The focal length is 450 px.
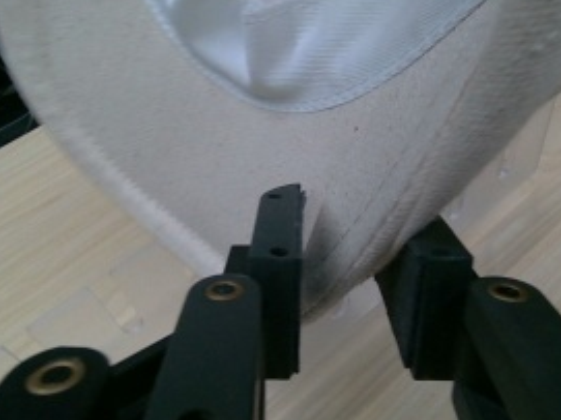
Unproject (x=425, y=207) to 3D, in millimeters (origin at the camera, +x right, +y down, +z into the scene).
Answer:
(28, 0, 85)

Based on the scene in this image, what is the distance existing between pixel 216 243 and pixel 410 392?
0.112 metres

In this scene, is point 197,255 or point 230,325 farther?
point 197,255

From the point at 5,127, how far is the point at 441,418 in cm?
170.6

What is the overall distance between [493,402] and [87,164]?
18.6 cm

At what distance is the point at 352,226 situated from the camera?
3.72 inches

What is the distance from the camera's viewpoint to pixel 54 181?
368 mm

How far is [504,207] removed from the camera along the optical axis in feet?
0.822

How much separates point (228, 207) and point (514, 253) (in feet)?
0.508

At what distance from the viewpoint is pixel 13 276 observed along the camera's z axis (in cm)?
30.8

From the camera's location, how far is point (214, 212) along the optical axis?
7.21 inches

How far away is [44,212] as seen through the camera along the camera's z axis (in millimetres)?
345

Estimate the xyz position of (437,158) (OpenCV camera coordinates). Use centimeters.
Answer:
(2.8, -0.9, 7.8)

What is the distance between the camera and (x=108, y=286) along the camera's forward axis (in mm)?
201

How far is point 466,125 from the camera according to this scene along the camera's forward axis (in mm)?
74

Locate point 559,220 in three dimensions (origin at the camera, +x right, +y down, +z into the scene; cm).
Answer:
(15.4, 0.6, 23.6)

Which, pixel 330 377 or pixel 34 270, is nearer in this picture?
pixel 330 377

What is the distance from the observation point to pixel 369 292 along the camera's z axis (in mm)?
234

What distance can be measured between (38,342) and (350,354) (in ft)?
0.456

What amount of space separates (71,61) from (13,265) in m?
0.184

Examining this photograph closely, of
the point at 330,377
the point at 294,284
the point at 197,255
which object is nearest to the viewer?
the point at 294,284

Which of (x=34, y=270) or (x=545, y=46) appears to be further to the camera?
(x=34, y=270)

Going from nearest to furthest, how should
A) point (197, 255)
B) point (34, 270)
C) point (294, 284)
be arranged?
point (294, 284) → point (197, 255) → point (34, 270)
